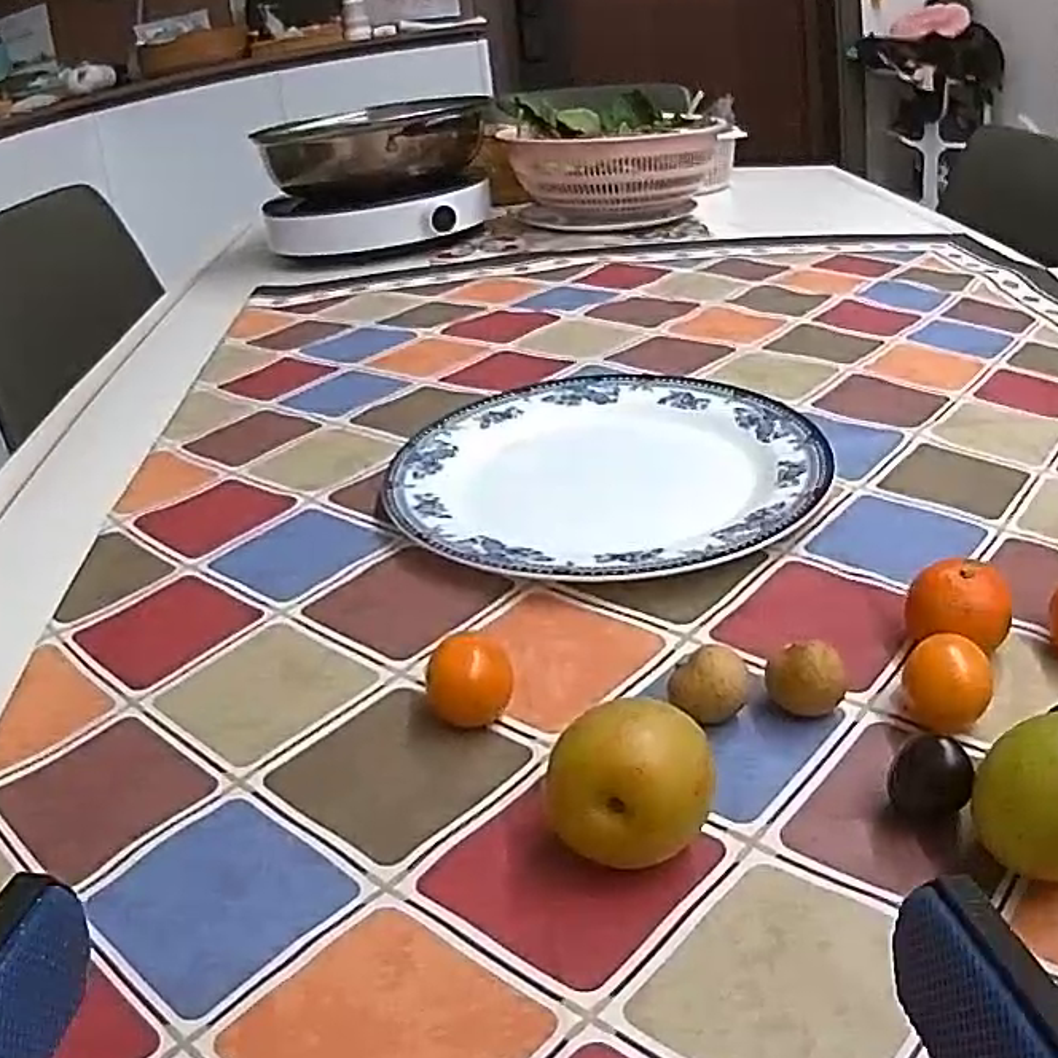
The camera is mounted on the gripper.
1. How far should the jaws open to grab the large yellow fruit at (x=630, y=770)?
Approximately 4.7 centimeters
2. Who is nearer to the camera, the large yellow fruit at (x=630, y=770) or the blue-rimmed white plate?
The large yellow fruit
